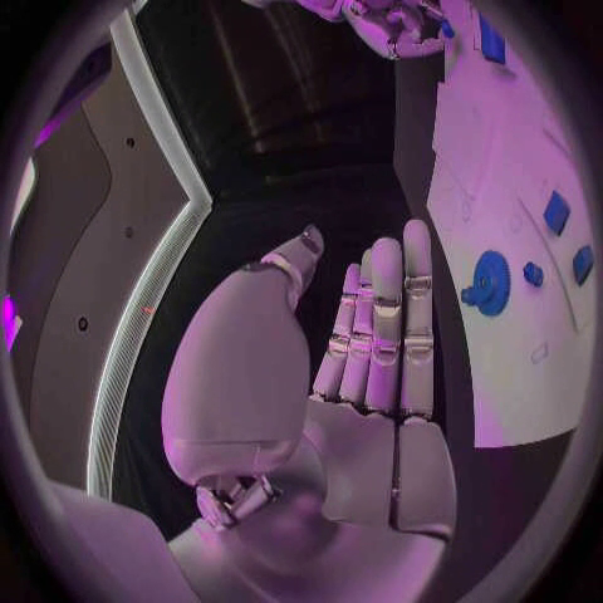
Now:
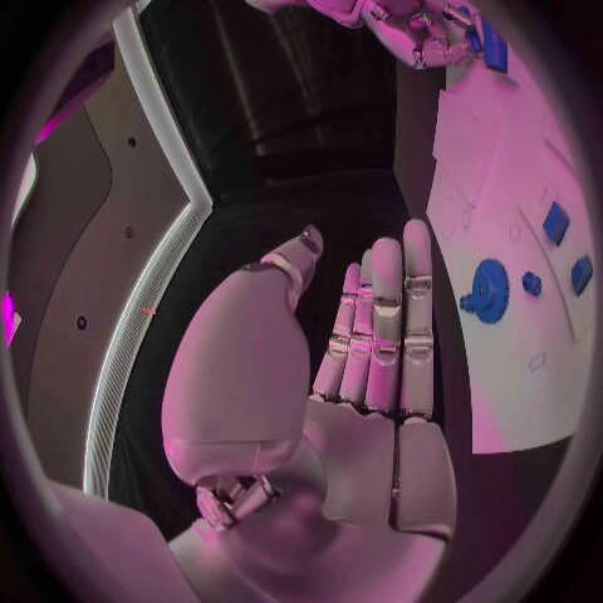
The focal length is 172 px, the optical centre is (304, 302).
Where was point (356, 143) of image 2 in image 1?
[355, 139]
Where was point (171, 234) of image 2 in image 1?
[171, 234]
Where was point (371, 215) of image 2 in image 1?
[371, 211]
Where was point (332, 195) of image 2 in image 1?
[331, 191]
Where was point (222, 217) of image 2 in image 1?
[222, 216]
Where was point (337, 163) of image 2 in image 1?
[336, 160]
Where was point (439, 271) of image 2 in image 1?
[439, 266]
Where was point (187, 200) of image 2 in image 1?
[187, 199]
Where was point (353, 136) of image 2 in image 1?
[352, 132]
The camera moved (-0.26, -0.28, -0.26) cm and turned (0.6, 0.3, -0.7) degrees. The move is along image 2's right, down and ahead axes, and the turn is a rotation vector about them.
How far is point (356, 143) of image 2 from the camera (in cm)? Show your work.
In image 1: (355, 139)
Lens distortion: too large to triangulate
Depth by eye ≈ 106.5 cm
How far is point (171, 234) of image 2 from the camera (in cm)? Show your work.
In image 1: (171, 234)
Lens distortion: too large to triangulate
Depth by eye ≈ 135.1 cm
